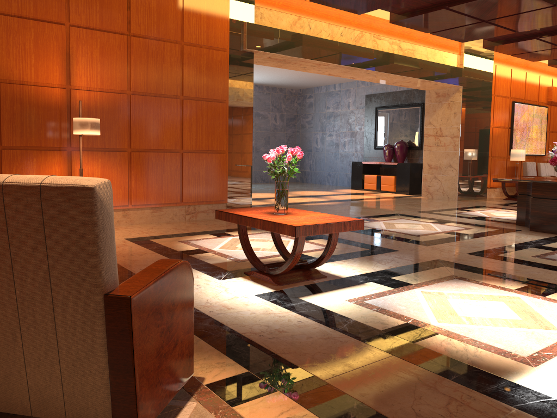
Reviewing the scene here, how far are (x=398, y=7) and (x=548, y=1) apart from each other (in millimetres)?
2093

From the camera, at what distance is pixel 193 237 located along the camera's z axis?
5.99 metres

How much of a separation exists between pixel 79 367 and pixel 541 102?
1520 centimetres

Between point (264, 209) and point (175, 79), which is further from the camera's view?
point (175, 79)

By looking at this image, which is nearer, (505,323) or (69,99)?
(505,323)

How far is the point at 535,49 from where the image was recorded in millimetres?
9848

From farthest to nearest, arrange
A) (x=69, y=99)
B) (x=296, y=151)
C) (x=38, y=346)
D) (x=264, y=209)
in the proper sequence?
(x=69, y=99) > (x=264, y=209) > (x=296, y=151) > (x=38, y=346)

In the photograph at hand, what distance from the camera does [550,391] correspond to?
7.21 ft

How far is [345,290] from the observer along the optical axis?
12.3 ft

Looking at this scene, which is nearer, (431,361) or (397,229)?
(431,361)

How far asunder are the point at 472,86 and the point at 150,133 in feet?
27.3

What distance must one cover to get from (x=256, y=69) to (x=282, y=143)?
14.4ft

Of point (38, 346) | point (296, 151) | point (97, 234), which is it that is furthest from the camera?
point (296, 151)

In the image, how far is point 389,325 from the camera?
300 cm

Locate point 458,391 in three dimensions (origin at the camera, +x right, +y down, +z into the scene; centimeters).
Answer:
(81, 91, 217)

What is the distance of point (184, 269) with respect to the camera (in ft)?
6.71

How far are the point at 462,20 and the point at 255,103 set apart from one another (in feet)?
32.5

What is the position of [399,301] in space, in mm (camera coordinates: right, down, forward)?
(879, 813, 3500)

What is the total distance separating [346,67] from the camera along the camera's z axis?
9.30 m

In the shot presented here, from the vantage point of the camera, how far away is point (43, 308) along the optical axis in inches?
66.6

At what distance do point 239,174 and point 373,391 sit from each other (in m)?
6.01

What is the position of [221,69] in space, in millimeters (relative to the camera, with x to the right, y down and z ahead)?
(-902, -1891, 7579)

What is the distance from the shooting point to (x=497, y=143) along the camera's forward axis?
12.7m
